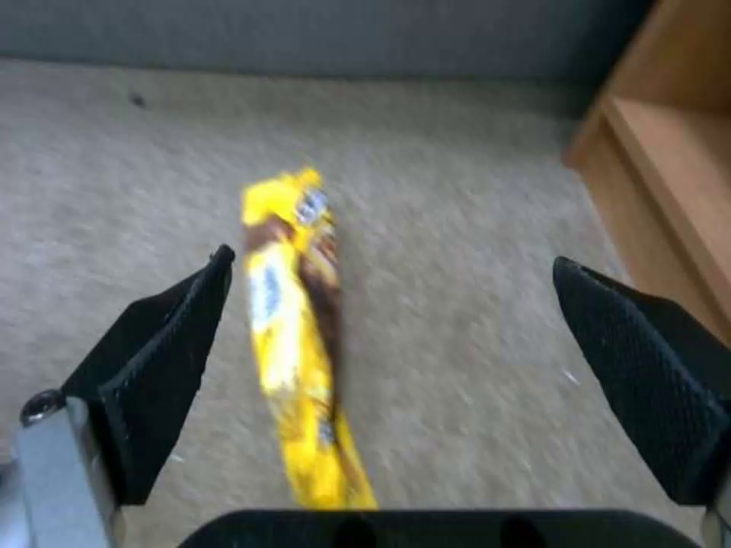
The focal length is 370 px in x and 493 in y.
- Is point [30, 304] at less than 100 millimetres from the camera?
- Nope
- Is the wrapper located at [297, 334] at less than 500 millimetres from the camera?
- Yep
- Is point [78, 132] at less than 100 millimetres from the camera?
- Nope
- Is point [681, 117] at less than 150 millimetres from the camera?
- Nope
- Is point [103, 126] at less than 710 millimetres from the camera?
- Yep
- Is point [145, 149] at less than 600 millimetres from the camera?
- Yep
